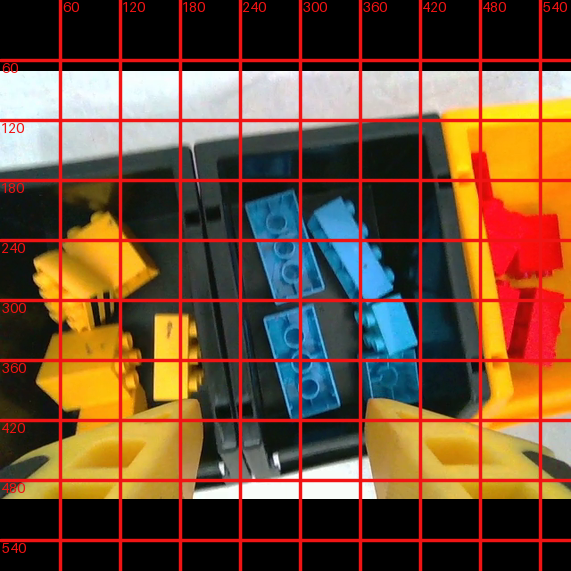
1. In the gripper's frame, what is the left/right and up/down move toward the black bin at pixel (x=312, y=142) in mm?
15 millimeters to the right and 61 millimeters up
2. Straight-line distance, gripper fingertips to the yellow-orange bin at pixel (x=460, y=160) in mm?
149 millimeters
